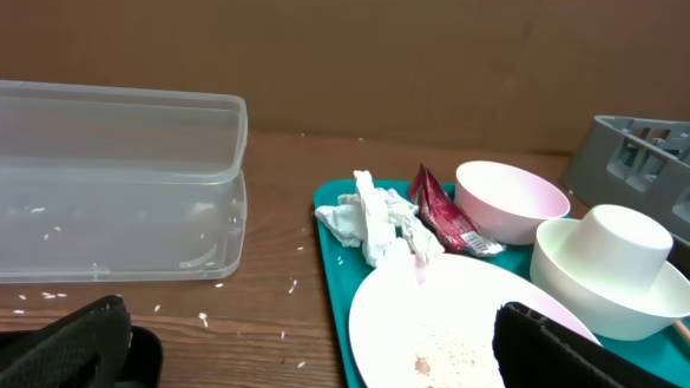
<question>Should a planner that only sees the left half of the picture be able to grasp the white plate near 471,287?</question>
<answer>no</answer>
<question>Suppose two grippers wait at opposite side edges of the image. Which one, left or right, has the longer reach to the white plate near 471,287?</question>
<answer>left</answer>
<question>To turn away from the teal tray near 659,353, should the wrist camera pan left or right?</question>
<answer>left</answer>
